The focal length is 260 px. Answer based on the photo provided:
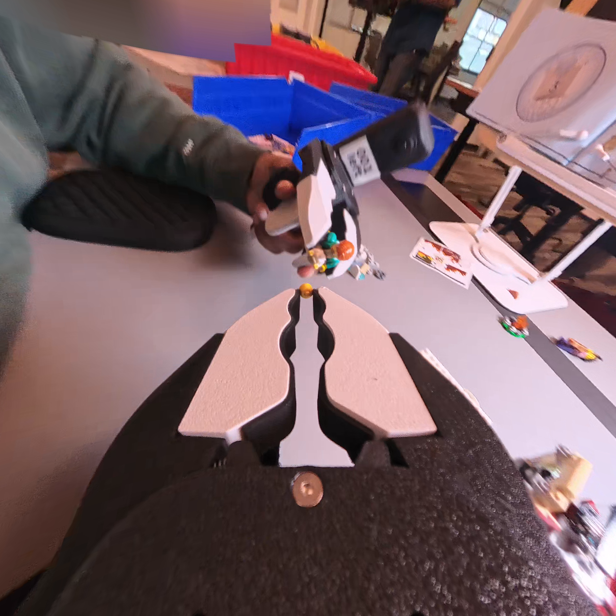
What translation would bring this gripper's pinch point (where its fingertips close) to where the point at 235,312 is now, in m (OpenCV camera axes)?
(-0.074, 0.012, 0.121)

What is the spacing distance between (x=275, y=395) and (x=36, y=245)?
0.33 m

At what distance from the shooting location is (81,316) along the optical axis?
0.732ft

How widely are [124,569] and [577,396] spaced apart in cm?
43.9

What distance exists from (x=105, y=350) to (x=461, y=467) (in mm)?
251

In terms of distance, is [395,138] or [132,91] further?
[132,91]

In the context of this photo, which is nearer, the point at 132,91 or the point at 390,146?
the point at 390,146

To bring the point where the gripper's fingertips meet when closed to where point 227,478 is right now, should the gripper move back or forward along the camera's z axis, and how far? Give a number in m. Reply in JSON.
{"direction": "back", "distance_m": 0.093}

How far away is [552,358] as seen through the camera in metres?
0.34

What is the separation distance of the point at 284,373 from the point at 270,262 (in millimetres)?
262

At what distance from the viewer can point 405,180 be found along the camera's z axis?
630mm

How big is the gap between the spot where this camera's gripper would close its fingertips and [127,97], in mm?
341

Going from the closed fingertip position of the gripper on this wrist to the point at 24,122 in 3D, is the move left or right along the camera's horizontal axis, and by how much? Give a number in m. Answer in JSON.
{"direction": "left", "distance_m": 0.265}

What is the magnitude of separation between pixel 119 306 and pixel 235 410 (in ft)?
0.76

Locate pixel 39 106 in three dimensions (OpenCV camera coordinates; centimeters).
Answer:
(-27.7, -20.7, 26.6)

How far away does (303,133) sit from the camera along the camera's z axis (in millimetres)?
366

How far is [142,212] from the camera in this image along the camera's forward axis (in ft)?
0.97

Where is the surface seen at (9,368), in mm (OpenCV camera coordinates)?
(-215, 44, 186)

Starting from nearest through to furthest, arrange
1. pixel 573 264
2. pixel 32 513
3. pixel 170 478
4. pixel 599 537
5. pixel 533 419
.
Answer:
pixel 170 478 < pixel 32 513 < pixel 599 537 < pixel 533 419 < pixel 573 264

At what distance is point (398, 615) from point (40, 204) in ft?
1.30

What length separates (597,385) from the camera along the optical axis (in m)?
0.32

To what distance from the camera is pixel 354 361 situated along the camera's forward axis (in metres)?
0.08

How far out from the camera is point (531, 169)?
1.183ft

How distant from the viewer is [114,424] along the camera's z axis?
0.18 m

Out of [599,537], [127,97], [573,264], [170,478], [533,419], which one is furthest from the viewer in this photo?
[573,264]

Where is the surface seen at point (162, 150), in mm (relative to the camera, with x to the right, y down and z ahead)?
(-174, -188, 308)

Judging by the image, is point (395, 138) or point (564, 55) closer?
point (395, 138)
